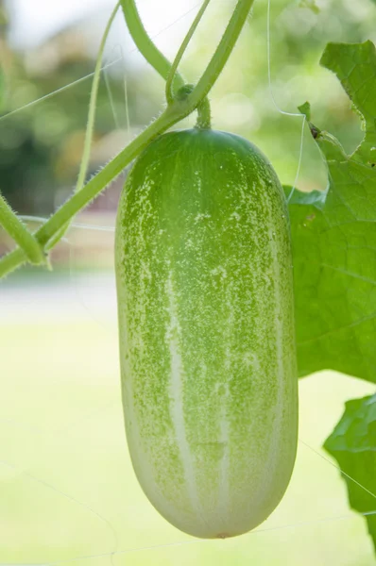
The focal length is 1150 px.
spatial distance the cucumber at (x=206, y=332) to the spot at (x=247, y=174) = 5.3 centimeters
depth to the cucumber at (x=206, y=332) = 36.0 centimeters
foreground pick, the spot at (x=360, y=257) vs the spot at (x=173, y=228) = the spot at (x=173, y=228)
